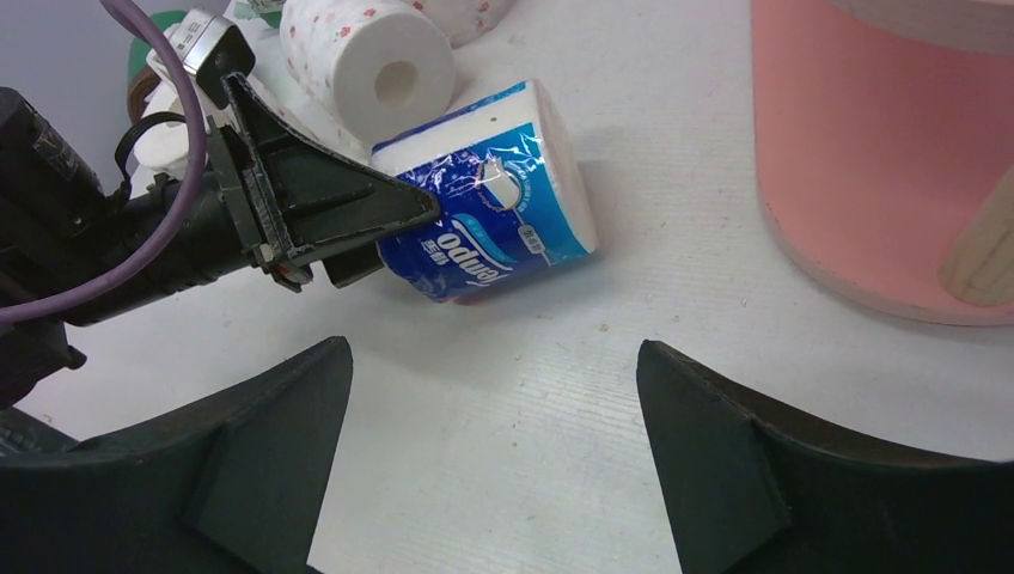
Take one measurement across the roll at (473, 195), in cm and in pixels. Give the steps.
True size ≈ 9.9 cm
Opposite edges: (447, 115), (502, 281)
Apparent size = sqrt((502 - 447)^2 + (281 - 115)^2) = 175 px
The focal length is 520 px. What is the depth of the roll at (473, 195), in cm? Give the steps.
Distance = focal length * true size / apparent size = 520 * 9.9 / 175 = 29.4 cm
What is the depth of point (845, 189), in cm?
26.7
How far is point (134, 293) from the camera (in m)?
0.274
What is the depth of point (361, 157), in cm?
47.3
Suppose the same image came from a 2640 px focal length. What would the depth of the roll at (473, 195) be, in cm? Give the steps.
Distance = focal length * true size / apparent size = 2640 * 9.9 / 175 = 149.3 cm
